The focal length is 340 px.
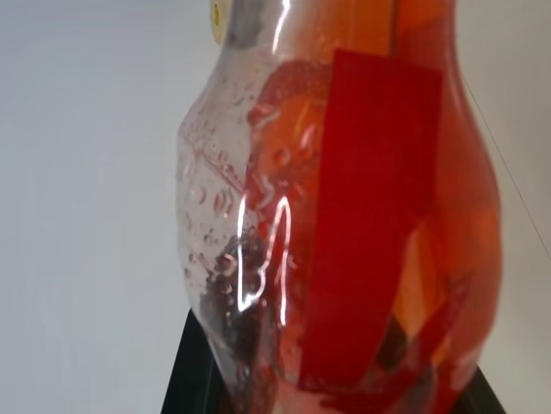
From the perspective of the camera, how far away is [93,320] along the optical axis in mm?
462

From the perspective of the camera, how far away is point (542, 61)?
21.5 cm

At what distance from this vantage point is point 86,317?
46.2cm

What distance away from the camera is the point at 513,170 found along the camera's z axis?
9.57 inches

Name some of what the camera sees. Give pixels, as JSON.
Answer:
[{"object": "bottle", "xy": [285, 233]}]

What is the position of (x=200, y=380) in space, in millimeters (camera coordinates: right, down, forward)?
(-13, 30, 59)

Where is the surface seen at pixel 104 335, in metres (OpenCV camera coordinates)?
(-0.233, 0.172, 0.461)

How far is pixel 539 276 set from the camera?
0.242 metres

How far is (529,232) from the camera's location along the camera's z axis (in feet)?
0.797

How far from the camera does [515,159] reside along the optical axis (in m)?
0.241

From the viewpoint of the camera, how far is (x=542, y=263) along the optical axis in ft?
0.783
